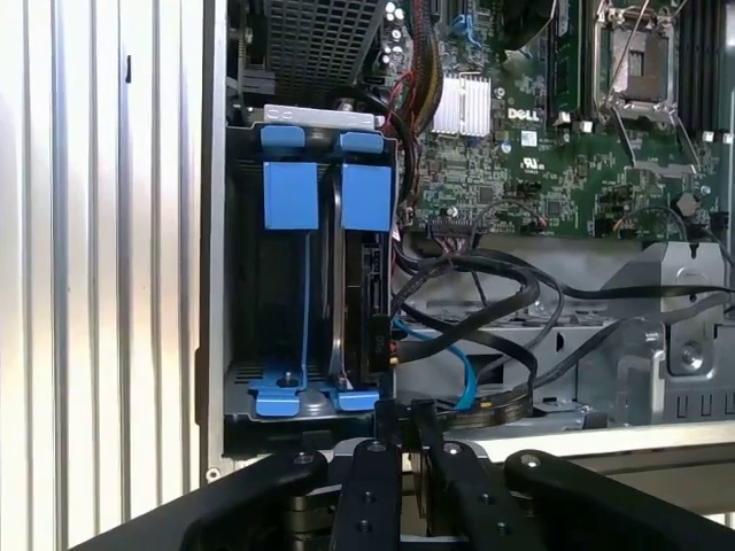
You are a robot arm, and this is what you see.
- Check which of the point at (262, 323) and the point at (635, 134) is farther from the camera. Answer in a sentence.
- The point at (635, 134) is the more distant one.
- camera to the point at (80, 163) distance pls
(in cm) A rough figure will do. Tell me briefly.
- 30 centimetres.
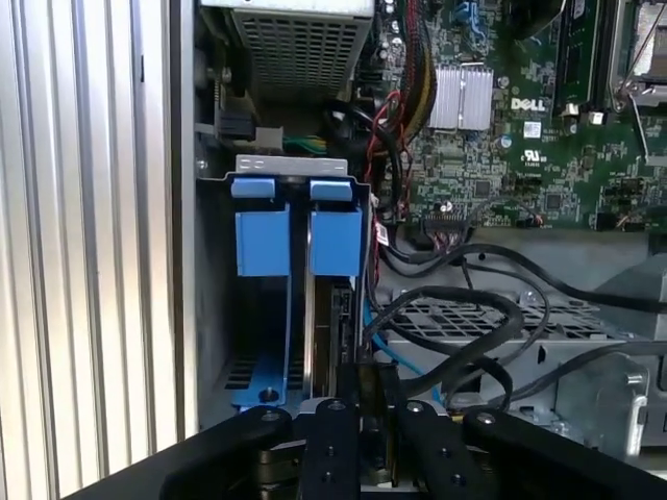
- Check which of the point at (334, 105) and the point at (194, 471) is farther from the camera. Answer in a sentence.
- The point at (334, 105) is the more distant one.
- camera to the point at (512, 102) distance pls
(in cm) A rough figure will do. Tell me briefly.
- 30 centimetres.
